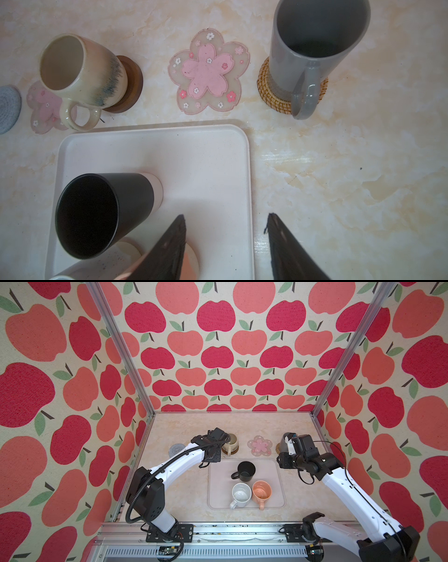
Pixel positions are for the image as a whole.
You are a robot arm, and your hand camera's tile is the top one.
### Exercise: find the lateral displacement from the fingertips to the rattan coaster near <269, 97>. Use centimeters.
7.3 to the right

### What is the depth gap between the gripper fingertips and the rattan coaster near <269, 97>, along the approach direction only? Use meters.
0.192

